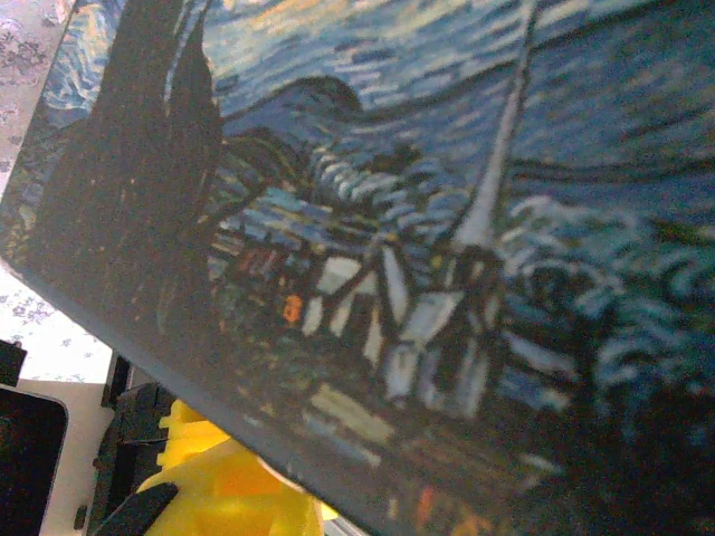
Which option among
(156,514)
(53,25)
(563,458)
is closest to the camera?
(563,458)

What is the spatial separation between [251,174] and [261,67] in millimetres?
13

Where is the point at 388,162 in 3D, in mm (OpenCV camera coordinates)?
(3, -10, 44)

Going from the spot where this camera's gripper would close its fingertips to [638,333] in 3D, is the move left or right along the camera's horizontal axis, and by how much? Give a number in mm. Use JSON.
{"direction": "right", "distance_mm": 20}

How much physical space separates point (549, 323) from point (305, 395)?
0.077ft

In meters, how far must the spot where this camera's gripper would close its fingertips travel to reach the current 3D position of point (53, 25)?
0.595

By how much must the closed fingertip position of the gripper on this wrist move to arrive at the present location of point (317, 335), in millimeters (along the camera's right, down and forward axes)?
(-5, -29, -50)

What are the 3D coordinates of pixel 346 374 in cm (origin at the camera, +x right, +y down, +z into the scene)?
(-0.1, 1.0, 4.1)

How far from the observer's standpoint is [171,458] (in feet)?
0.440

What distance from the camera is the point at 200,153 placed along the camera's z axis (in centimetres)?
5.3

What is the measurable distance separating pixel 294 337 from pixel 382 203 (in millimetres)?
16

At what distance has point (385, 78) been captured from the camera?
45 millimetres

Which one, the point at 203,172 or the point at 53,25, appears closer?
the point at 203,172

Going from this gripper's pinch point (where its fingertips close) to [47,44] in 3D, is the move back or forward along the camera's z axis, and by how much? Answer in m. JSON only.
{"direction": "forward", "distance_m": 0.385}

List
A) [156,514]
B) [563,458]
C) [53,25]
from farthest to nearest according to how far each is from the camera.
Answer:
[53,25] > [156,514] > [563,458]

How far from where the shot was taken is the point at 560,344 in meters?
0.035

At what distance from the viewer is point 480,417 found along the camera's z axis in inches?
1.42

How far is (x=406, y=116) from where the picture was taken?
0.143ft

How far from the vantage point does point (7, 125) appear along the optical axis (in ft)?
1.547

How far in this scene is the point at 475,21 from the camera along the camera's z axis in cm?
4.3

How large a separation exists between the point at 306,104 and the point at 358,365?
0.095 ft

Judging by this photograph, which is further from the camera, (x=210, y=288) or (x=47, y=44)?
(x=47, y=44)

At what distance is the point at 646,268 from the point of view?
0.110 ft

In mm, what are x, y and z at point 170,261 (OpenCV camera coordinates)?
(-23, -1, 53)

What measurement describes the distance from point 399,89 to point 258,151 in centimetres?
1.7
